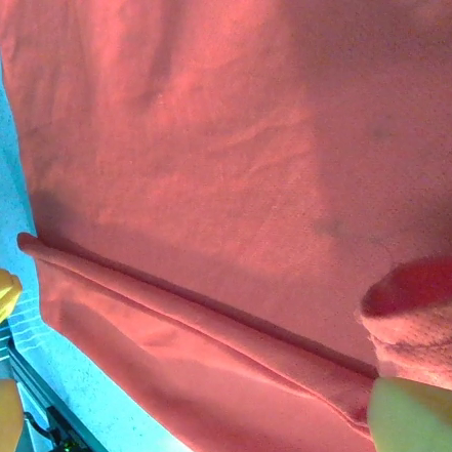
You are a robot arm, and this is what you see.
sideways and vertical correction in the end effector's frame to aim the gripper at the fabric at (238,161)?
2.0 cm right / 3.0 cm up
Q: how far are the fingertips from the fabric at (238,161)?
10.9 cm
